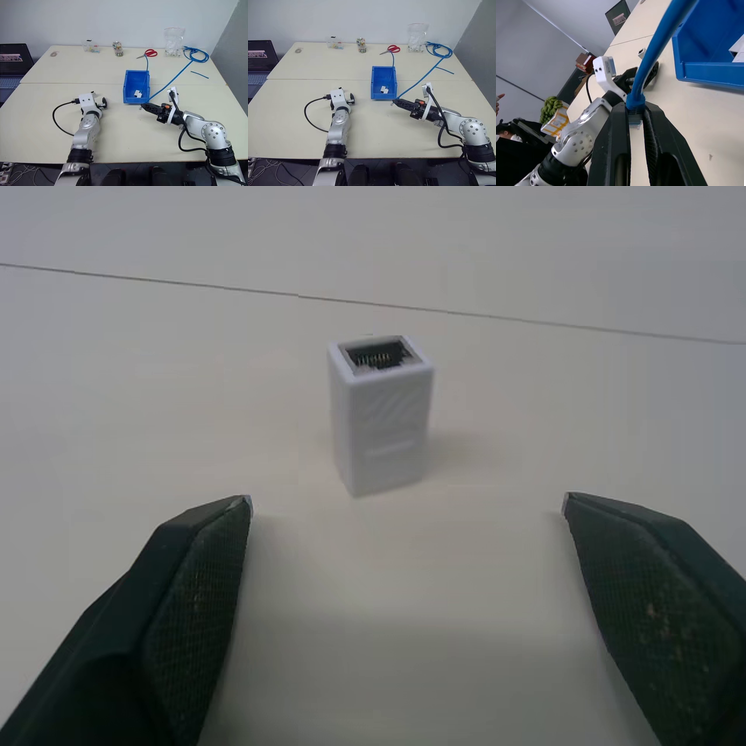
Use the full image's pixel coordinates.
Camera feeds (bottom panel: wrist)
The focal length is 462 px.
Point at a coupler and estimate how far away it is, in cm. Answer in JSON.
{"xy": [381, 413], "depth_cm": 10.6}
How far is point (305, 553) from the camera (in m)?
0.111
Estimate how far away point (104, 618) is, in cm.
5.7
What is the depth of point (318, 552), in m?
0.112
